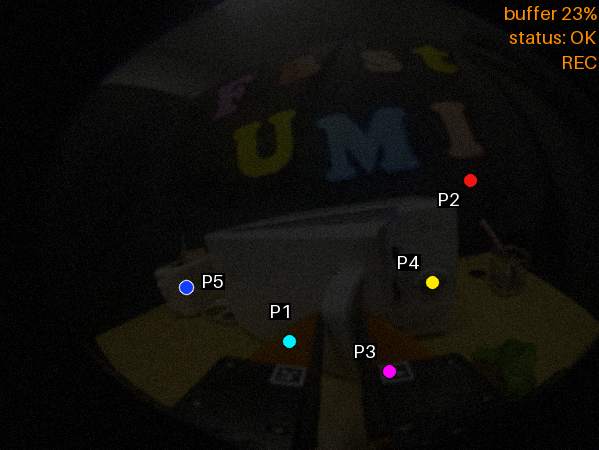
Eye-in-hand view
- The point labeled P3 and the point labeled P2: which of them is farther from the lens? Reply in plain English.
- The more distant is the point labeled P2.
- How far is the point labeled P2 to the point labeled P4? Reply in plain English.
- Looks like 55.4cm.
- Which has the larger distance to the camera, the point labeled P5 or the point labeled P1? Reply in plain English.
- The point labeled P5 is the more distant one.
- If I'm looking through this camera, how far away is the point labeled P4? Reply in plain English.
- Depth: 21.3cm.
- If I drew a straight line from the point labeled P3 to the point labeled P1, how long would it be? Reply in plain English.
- approx 6.0cm
